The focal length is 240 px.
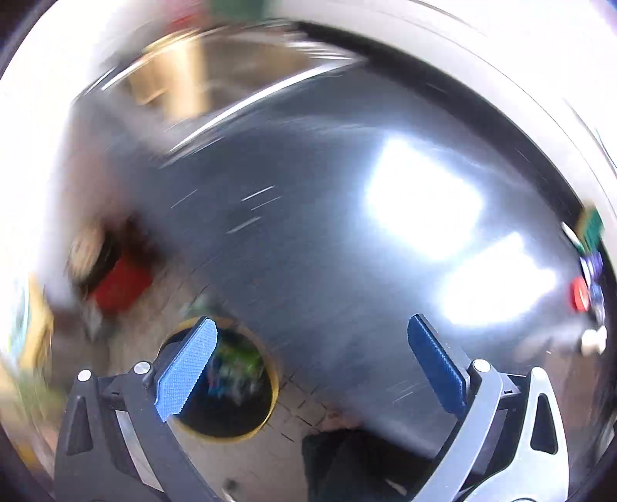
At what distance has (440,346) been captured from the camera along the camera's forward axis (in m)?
0.077

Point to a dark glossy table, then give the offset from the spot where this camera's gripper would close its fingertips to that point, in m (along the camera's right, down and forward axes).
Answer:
(309, 193), offset (0.001, -0.087, 0.073)

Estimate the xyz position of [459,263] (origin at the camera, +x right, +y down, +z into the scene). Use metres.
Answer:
(0.138, 0.010, 0.187)

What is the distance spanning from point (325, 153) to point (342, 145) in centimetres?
2.4

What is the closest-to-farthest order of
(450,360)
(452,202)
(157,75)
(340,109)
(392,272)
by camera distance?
1. (450,360)
2. (392,272)
3. (452,202)
4. (340,109)
5. (157,75)

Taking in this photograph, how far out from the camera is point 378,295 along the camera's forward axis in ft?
0.567

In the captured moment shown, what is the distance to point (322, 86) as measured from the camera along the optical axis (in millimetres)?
281

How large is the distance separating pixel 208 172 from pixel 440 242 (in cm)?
22.9

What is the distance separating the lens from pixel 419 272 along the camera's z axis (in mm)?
181

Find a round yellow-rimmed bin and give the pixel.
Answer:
(266, 409)

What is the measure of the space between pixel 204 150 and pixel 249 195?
3.42 inches

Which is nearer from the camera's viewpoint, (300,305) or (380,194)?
(300,305)

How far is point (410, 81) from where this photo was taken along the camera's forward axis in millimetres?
320

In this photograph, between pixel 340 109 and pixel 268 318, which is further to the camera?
pixel 340 109

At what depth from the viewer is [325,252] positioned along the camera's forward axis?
0.183 m

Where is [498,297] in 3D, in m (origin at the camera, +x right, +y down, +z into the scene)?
(0.186, 0.043, 0.176)

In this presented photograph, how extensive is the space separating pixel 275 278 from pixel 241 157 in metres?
0.128

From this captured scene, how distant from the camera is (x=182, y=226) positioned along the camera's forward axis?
0.607ft

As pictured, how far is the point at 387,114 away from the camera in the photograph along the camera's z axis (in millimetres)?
263
